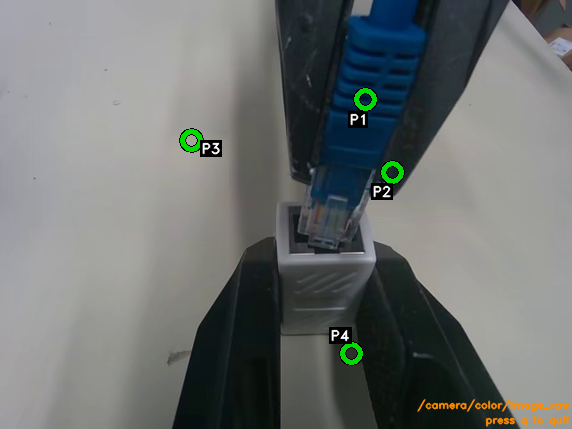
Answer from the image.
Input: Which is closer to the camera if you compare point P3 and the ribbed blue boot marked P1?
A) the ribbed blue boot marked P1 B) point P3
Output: A) the ribbed blue boot marked P1
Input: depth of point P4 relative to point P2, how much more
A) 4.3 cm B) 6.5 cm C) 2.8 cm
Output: C) 2.8 cm
